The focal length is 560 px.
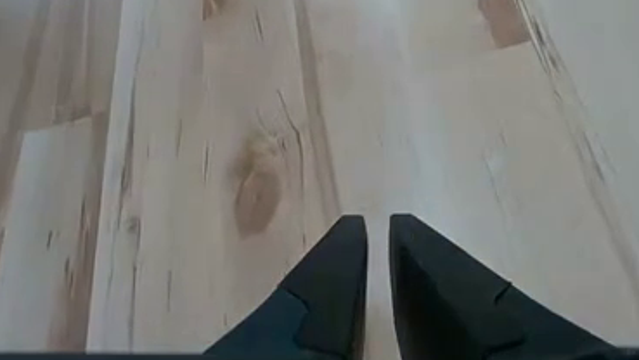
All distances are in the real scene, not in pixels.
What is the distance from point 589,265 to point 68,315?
6.94 inches

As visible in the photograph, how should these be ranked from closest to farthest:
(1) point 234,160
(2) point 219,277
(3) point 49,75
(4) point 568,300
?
(4) point 568,300
(2) point 219,277
(1) point 234,160
(3) point 49,75

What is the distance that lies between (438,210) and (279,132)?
69 mm

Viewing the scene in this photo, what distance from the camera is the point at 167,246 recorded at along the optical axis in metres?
0.208

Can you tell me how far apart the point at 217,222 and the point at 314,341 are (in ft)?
0.492

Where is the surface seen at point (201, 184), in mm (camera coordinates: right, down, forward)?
(-45, 1, 216)

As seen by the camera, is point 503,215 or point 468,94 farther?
point 468,94

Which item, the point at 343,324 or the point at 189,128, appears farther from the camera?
the point at 189,128

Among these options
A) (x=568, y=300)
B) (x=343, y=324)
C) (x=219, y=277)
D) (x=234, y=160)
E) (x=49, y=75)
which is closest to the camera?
(x=343, y=324)

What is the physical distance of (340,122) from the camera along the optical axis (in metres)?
0.211

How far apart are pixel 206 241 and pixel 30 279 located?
7.3cm

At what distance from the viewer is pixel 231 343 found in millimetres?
61

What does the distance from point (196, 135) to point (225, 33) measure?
53mm

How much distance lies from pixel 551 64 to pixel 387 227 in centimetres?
8.4

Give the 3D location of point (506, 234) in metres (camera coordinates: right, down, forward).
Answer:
(0.059, 0.017, 0.175)

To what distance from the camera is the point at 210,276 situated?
19.8 centimetres

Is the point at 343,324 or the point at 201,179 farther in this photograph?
the point at 201,179

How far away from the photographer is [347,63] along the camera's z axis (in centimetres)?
22.3

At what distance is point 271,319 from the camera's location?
66 millimetres

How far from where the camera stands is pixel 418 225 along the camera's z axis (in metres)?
0.100

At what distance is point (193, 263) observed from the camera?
0.201 meters

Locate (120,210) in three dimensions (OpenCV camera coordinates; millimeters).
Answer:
(-77, 12, 221)

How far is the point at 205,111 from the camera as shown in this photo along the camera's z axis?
0.761ft
